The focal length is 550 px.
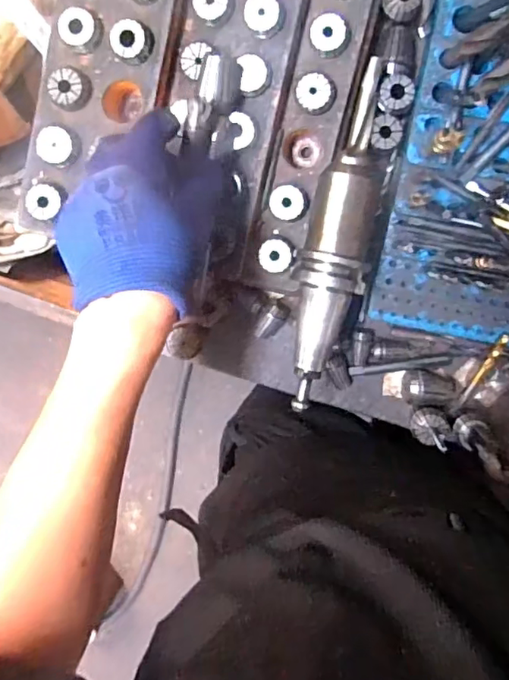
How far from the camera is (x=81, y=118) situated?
422 millimetres

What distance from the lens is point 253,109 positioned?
0.420 metres

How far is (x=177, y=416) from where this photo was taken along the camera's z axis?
138.6cm

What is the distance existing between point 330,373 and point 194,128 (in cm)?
24.3

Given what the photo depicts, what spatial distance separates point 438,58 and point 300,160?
13.7cm

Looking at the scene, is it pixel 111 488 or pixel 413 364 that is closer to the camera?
pixel 111 488

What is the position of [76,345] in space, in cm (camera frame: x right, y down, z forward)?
(-11.1, 0.2, 35.1)

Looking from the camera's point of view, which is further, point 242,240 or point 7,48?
point 7,48

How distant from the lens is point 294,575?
365mm

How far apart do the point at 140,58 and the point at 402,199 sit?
0.234 metres

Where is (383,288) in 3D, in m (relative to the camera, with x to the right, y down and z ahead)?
(0.114, -0.046, 0.473)

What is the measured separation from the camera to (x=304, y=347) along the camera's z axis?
435 millimetres

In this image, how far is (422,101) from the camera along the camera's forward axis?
408 mm

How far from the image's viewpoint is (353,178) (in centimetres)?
40.8

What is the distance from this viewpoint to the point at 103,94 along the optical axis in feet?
1.366

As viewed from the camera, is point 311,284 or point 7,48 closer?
point 311,284

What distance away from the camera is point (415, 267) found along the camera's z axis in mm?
455

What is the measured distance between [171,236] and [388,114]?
8.56 inches

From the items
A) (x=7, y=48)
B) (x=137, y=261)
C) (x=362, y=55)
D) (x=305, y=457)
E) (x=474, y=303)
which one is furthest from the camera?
(x=7, y=48)

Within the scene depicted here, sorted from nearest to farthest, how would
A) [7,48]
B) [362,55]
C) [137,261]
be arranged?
[137,261] → [362,55] → [7,48]

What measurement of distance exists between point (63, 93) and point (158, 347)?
0.729 ft

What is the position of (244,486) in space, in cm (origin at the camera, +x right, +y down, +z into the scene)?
(-0.9, 14.5, 56.4)

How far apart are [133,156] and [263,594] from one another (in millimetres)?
286
